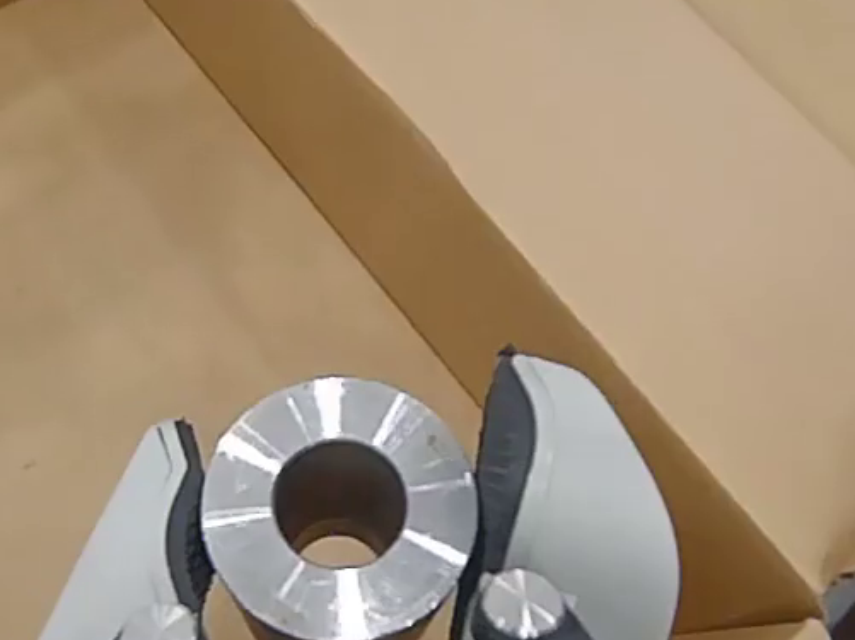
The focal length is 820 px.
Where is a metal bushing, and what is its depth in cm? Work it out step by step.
Pixel: (425, 499)
Edges: (263, 401), (422, 632)
Size in pixels = sqrt((422 - 263)**2 + (632 - 401)**2) = 280 px
Actual size ~ 4.0 cm
Distance from the camera = focal length * actual size / size in pixels = 820 * 4.0 / 280 = 11.7 cm
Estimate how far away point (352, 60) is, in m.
0.204
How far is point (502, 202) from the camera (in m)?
0.193
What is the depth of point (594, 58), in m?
0.257
